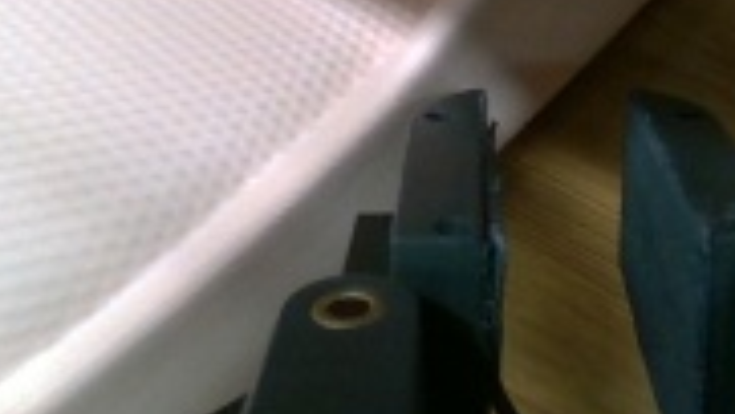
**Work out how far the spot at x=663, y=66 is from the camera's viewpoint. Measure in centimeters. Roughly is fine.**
About 15cm.

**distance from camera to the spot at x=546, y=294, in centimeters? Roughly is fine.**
About 13cm.

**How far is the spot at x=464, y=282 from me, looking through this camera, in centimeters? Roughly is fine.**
About 7cm.

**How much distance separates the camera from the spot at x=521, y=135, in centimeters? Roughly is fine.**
About 14cm.

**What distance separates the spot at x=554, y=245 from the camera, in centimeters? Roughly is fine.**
About 14cm.

